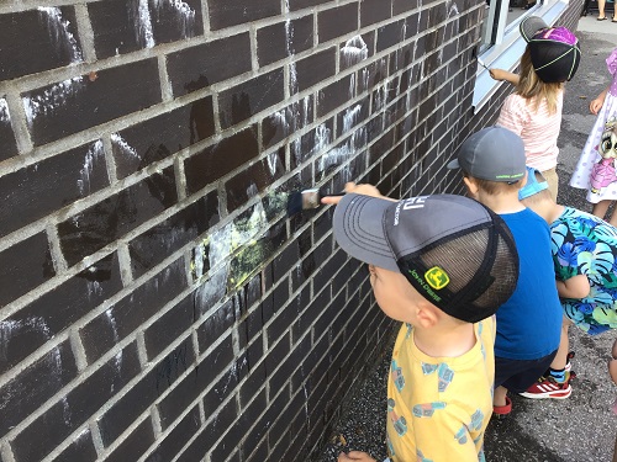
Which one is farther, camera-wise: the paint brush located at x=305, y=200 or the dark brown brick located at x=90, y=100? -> The paint brush.
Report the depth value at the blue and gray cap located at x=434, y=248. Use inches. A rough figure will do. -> About 46in.
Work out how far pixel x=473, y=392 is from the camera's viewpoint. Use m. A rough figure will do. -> About 1.24m.
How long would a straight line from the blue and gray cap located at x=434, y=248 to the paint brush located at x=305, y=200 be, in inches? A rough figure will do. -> About 12in.
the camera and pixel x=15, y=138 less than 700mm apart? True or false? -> False.
